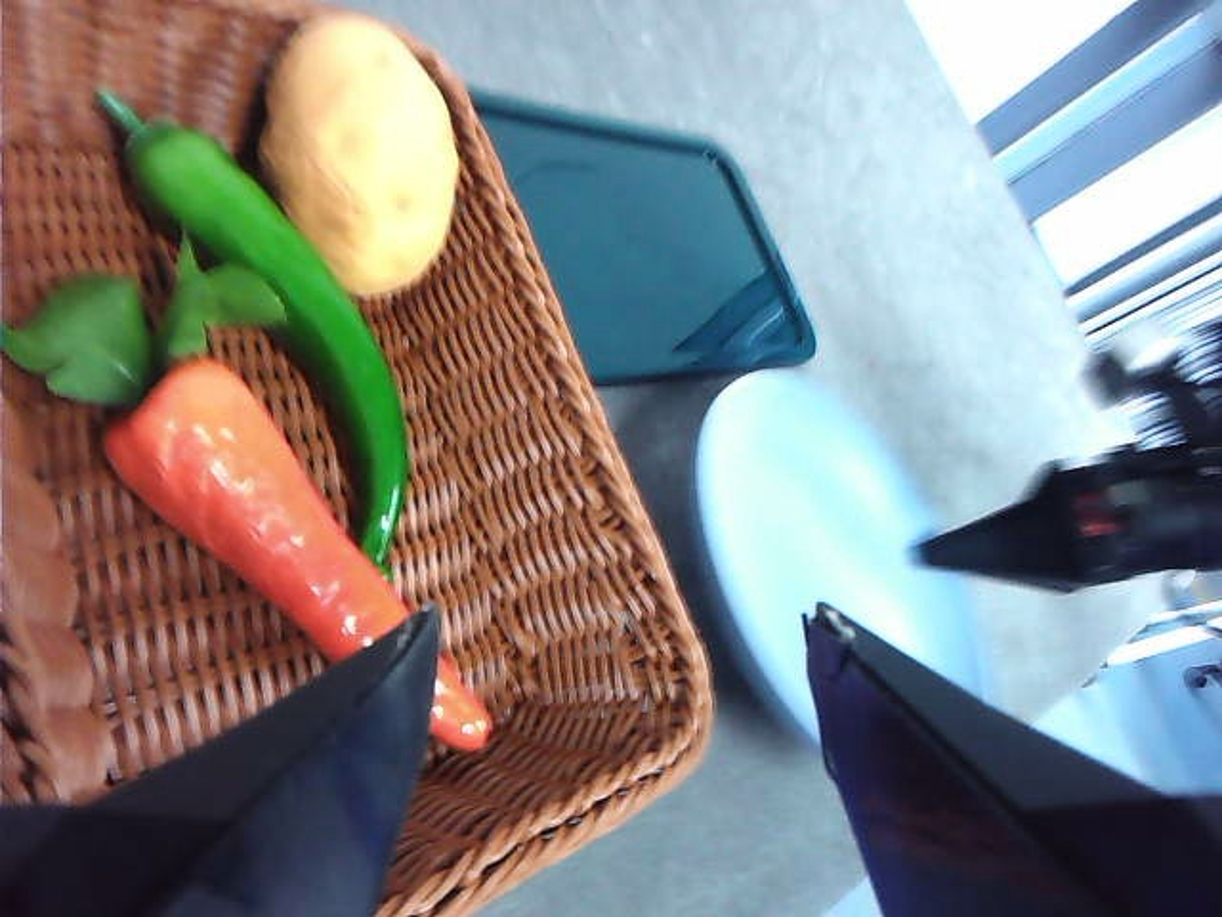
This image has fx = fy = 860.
(1) Which one is farther, camera-wise: the carrot or the brown wicker basket?
Solution: the brown wicker basket
(2) What would you say the width of the yellowish-tan potato is in cm?
Solution: 6.7 centimetres
(3) Range to the yellowish-tan potato in cm?
Solution: 28.3 centimetres
(4) Distance from the yellowish-tan potato at pixel (358, 153) to the brown wicker basket at pixel (527, 535) in cm?
Solution: 14.0 centimetres
